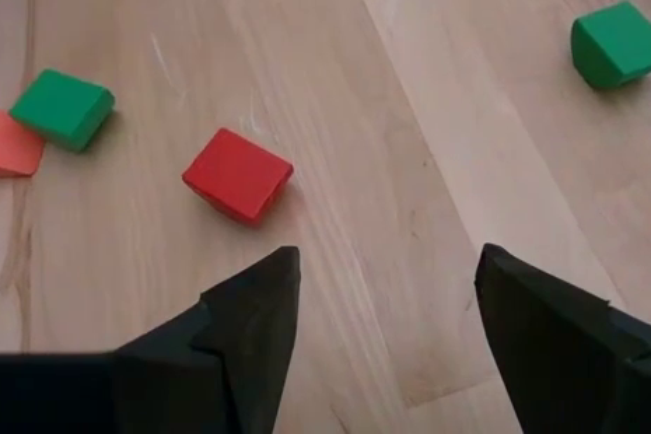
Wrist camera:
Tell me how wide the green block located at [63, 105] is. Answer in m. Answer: Approximately 0.040 m
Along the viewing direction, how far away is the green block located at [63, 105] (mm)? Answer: Approximately 213 mm
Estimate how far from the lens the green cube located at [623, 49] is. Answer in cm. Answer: Approximately 20.6 cm
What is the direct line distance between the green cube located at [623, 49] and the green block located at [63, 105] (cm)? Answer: Approximately 26.0 cm
